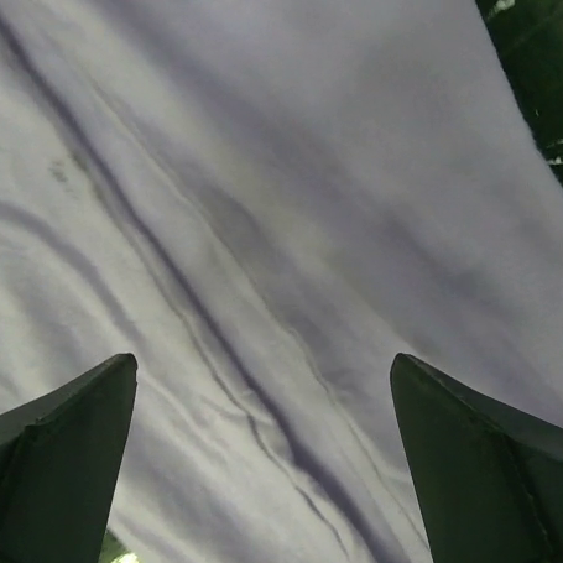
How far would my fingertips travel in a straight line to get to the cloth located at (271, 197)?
6 cm.
